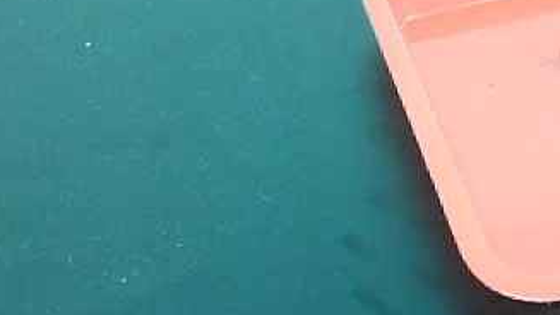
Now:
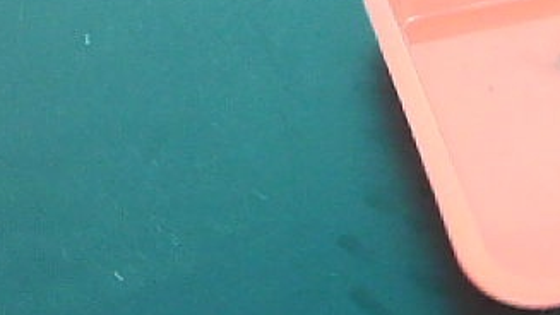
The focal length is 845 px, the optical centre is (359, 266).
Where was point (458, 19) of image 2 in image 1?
[457, 16]
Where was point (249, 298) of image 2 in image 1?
[253, 299]
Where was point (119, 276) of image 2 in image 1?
[123, 279]
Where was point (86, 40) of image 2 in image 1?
[87, 45]
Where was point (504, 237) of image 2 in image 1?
[508, 233]
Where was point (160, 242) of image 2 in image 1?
[163, 244]
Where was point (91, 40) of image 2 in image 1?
[92, 45]
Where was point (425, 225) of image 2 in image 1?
[428, 222]
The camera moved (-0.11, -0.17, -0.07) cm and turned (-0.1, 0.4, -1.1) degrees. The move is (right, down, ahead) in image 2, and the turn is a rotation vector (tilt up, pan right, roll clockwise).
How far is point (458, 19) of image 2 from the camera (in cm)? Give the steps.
Same point in image 1: (457, 16)
Lens distortion: small
Corrected for the turn = (457, 16) rotated by (0.1, -0.4, 1.1) degrees = (456, 16)
Parallax in y = 16 - 19 = -3 px, too small to triangulate
Estimated depth: about 53.8 cm
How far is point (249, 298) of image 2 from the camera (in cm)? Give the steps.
Same point in image 1: (253, 299)
Lens distortion: small
Corrected for the turn = (253, 299) rotated by (0.1, -0.4, 1.1) degrees = (246, 295)
Parallax in x = 246 - 249 = -3 px, too small to triangulate
Estimated depth: about 42.3 cm
